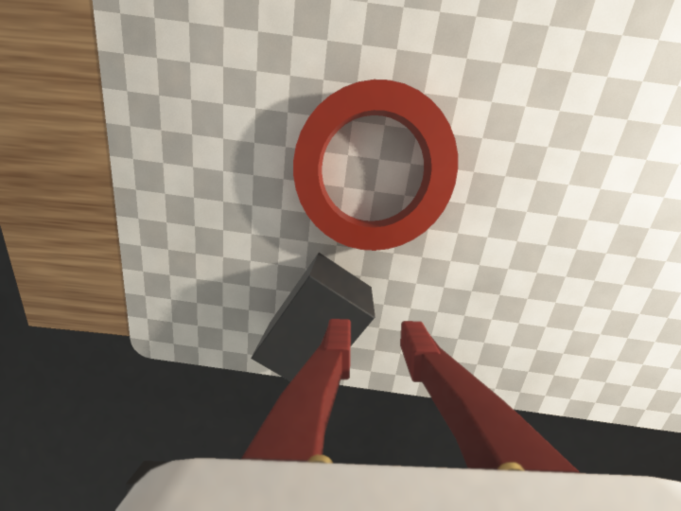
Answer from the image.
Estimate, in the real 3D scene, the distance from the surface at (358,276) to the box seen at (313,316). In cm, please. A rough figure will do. 6
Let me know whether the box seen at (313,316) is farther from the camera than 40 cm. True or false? false
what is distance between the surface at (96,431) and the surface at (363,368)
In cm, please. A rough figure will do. 145
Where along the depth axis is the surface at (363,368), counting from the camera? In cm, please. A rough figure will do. 28
